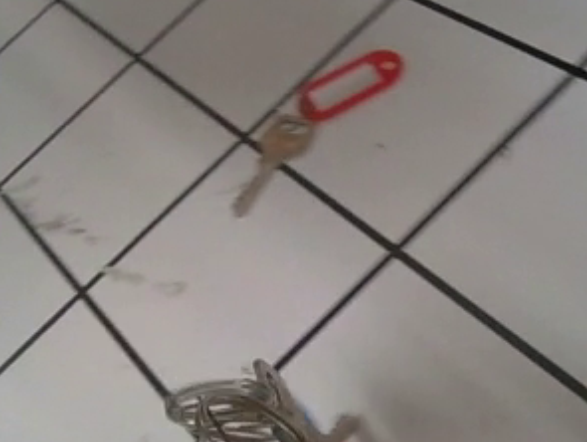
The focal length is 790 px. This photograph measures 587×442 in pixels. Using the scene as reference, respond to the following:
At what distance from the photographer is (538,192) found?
287 mm

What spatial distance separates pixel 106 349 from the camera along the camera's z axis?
320mm

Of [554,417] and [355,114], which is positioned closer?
[554,417]

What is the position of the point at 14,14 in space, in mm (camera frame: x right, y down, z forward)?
(-173, -127, 494)

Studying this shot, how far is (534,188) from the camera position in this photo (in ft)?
0.947

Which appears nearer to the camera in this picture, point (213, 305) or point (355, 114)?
point (213, 305)

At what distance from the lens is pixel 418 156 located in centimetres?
31.6

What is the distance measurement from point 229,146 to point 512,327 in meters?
0.156

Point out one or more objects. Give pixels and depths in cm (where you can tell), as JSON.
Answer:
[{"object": "red key", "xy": [323, 96], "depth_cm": 35.4}, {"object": "keyring", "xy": [257, 441]}]

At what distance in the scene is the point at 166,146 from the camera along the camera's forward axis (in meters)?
0.375

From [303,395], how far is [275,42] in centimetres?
18.4

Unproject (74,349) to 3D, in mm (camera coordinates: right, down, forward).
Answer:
(-92, 54, 326)

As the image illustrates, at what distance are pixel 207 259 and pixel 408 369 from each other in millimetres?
102

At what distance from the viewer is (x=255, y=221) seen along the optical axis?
1.077ft

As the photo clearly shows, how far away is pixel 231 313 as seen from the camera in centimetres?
30.7

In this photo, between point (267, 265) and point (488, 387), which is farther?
point (267, 265)

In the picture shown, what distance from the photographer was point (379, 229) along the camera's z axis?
304 millimetres

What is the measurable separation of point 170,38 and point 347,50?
10.6 centimetres
